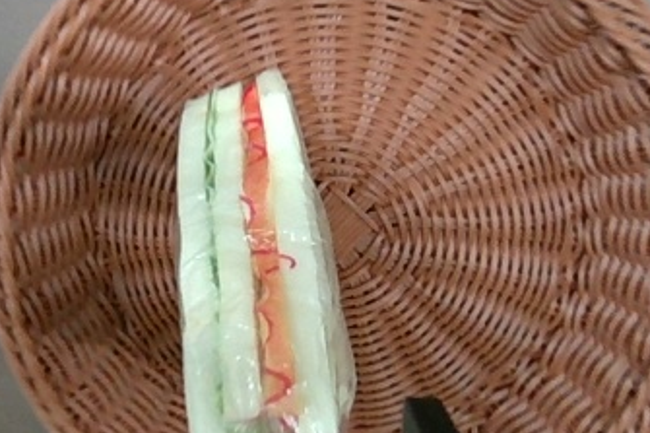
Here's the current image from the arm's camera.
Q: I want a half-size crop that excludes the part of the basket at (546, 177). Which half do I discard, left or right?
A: right
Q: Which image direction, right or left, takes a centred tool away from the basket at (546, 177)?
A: left
